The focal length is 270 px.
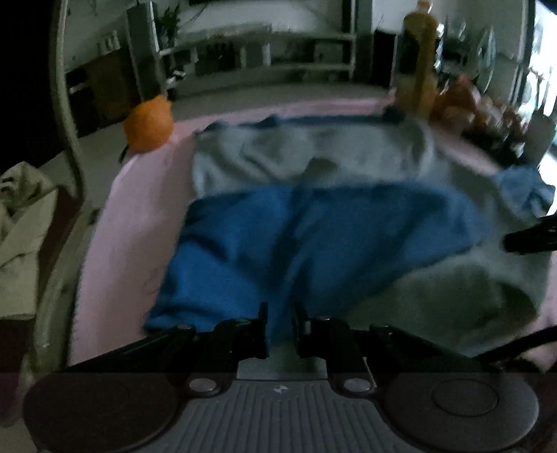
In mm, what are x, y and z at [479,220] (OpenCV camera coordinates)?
(236, -12, 247)

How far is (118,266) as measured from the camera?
24.7 cm

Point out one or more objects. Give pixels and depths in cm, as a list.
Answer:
- orange (148, 123): 38.9 cm
- tall amber bottle (417, 54): 37.4 cm

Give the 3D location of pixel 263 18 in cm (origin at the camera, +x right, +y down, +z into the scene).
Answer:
(-12.7, -175.7, 172.3)

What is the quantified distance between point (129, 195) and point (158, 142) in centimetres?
13.6

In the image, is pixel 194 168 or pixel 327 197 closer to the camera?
pixel 327 197

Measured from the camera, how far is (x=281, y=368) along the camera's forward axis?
0.167 metres

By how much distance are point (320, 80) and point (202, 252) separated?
2.368 meters

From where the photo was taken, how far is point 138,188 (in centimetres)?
35.1

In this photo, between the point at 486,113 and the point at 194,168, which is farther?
the point at 486,113

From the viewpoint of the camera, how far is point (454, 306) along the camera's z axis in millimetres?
174

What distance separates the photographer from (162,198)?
327mm

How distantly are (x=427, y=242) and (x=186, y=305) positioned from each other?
20.9cm

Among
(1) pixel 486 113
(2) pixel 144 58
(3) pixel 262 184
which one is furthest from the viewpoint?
(2) pixel 144 58

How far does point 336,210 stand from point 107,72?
2195 millimetres

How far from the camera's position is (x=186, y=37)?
1668mm

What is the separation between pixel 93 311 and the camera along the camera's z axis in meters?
0.207

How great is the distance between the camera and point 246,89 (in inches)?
78.88
